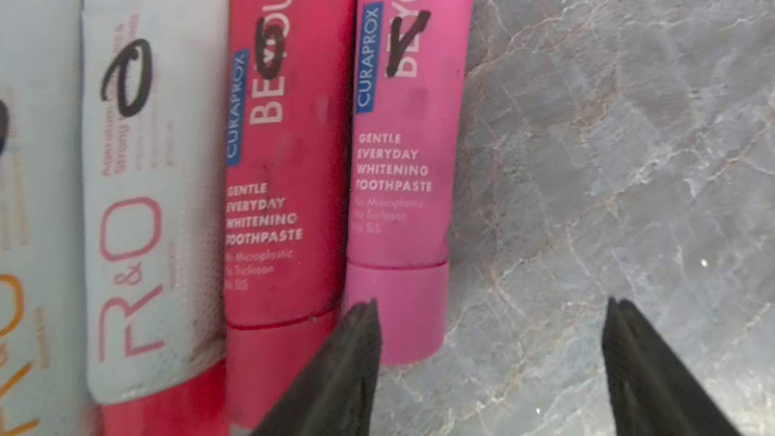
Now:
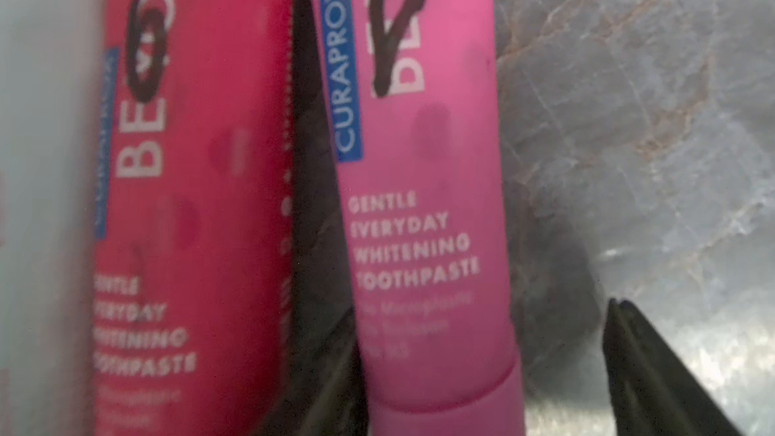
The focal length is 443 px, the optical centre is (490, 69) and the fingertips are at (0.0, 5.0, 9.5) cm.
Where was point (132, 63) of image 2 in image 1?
[260, 56]
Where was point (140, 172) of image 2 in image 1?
[267, 120]
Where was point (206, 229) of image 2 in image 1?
[309, 155]
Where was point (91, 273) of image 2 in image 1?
[224, 186]
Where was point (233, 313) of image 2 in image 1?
[323, 205]
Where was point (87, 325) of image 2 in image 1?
[221, 217]
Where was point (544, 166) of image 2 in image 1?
[509, 137]
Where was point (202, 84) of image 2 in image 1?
[305, 69]
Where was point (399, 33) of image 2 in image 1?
[407, 42]
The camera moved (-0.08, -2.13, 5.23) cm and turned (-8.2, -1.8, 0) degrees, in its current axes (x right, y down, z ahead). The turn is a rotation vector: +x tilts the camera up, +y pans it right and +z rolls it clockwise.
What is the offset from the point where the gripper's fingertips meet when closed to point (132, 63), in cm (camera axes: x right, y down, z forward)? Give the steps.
Same point in image 1: (260, 56)
Lens distortion: small
Without the rotation = (260, 56) rotated by (8.2, 1.8, 0) degrees = (274, -7)
Parallax in x = 274 - 132 = 142 px
Pixels from centre = 274 - 490 = -216 px
Depth = (focal length * move right - pixels from centre * move ahead) / parallax = (443 * (-0.08) - (-216) * 5.23) / 142 = (-35.44 - (-1129.68)) / 142 = 1094.24 / 142 = 7.7 cm
Right of the camera = (x - centre x) * depth / focal length = (132 - 490) * 7.7 / 443 = -6.2 cm
Down from the camera = (y - centre y) * depth / focal length = (63 - 69) * 7.7 / 443 = -0.1 cm
Offset = (right, down, depth) - fingertips = (-6.2, -0.1, 7.7) - (0.0, 5.0, 9.5) = (-6.2, -5.1, -1.8) cm
Between the fingers? no
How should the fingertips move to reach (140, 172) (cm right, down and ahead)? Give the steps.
Same point in image 1: (267, 120)
Lens distortion: small
Without the rotation = (267, 120) rotated by (8.2, 1.8, 0) degrees = (285, 56)
Parallax in x = 285 - 140 = 145 px
Pixels from centre = 285 - 490 = -205 px
Depth = (focal length * move right - pixels from centre * move ahead) / parallax = (443 * (-0.08) - (-205) * 5.23) / 145 = (-35.44 - (-1072.15)) / 145 = 1036.71 / 145 = 7.1 cm
Right of the camera ≈ -5.6 cm
Down from the camera ≈ 1.5 cm
Offset = (right, down, depth) - fingertips = (-5.6, 1.5, 7.1) - (0.0, 5.0, 9.5) = (-5.6, -3.5, -2.4) cm
Between the fingers? no
